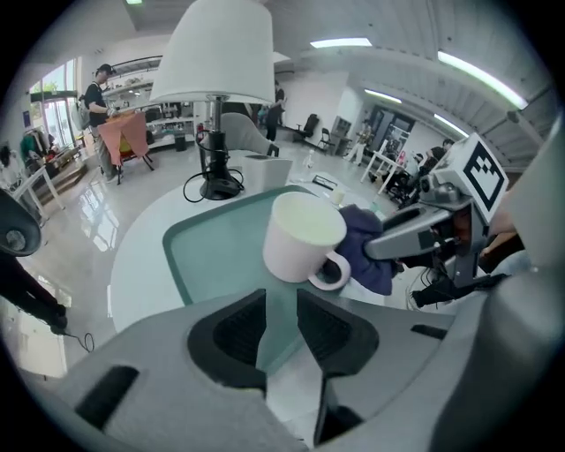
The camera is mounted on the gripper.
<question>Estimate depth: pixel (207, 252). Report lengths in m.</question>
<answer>0.184</answer>
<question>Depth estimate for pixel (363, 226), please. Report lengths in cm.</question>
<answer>13.9</answer>
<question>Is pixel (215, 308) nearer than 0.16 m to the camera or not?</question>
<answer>Yes</answer>
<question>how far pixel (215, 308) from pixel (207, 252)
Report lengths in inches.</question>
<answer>5.3</answer>
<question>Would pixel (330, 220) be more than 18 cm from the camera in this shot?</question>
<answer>No</answer>
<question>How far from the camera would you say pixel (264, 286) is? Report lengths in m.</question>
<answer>0.169</answer>
